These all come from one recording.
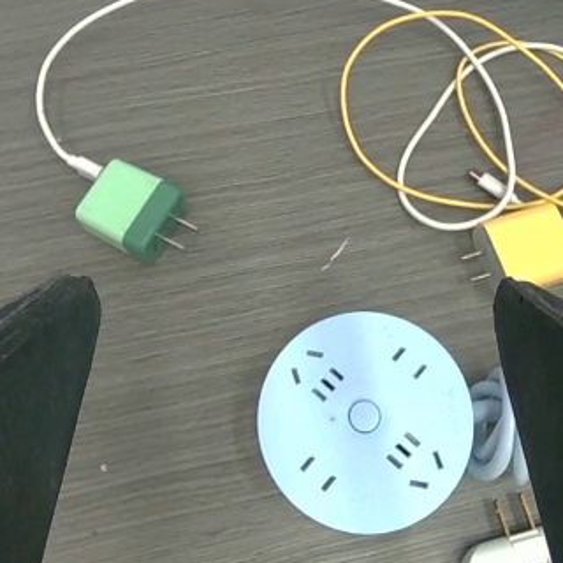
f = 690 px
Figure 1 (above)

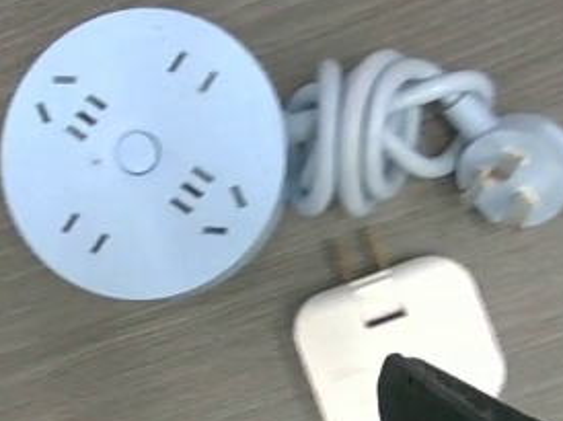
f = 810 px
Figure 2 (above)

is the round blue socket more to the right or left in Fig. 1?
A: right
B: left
A

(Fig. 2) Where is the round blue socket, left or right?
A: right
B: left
B

